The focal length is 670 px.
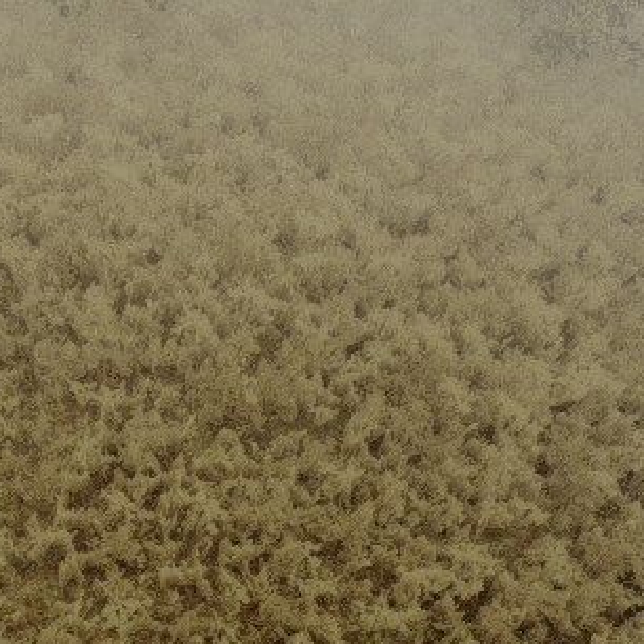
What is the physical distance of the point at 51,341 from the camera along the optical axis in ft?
24.8

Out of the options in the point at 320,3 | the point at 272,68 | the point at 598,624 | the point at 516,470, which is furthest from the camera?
the point at 320,3

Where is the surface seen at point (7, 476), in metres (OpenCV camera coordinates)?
(-3.15, 1.54, 6.22)

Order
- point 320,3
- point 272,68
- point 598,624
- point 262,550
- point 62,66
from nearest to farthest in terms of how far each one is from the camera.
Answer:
point 262,550 → point 598,624 → point 62,66 → point 272,68 → point 320,3

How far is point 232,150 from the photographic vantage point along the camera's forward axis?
10701 millimetres

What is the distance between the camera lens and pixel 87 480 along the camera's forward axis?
6292 mm

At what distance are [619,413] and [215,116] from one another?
755cm

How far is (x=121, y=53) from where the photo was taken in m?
12.0

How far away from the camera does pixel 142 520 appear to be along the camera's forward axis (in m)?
6.25

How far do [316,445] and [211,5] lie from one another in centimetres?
1004

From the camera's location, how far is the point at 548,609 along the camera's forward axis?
665 centimetres

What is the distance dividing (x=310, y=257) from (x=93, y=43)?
595 centimetres

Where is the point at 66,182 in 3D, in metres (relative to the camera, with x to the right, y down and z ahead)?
(-3.59, -1.91, 9.31)

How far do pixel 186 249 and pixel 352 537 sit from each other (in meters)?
4.26

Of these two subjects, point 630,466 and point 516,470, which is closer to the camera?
point 516,470

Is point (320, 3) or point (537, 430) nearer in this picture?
point (537, 430)

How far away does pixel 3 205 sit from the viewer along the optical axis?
26.7 ft

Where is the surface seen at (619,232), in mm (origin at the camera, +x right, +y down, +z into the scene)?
(4989, -1410, 12767)

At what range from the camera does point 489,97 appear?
14.6m

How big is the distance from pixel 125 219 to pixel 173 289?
1462mm

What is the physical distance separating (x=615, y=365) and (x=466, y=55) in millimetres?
7938

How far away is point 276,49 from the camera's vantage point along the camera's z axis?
1346 centimetres

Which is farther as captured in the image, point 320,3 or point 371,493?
point 320,3
